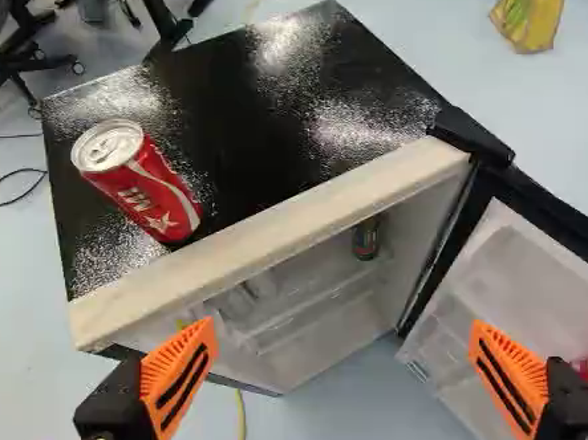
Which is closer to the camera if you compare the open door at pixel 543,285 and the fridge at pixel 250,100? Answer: the open door
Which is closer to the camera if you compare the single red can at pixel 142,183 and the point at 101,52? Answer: the single red can at pixel 142,183
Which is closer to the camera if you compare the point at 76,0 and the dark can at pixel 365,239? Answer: the dark can at pixel 365,239
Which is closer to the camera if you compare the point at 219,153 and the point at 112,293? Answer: the point at 112,293
